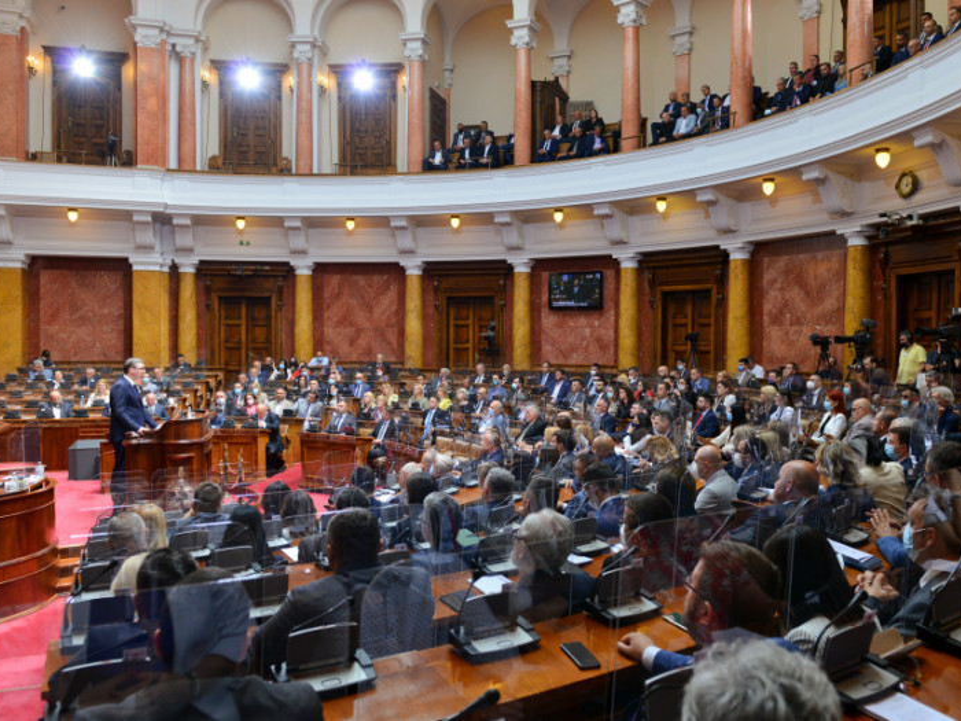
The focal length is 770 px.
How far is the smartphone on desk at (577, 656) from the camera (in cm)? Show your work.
Endpoints: (567, 642), (594, 670)
Physical size ≈ 14.7 cm
Size in pixels = sqrt((594 - 567)^2 + (670 - 642)^2) = 39 px
Distance from the camera = focal length * physical size / size in pixels = 770 * 14.7 / 39 = 290.2 cm
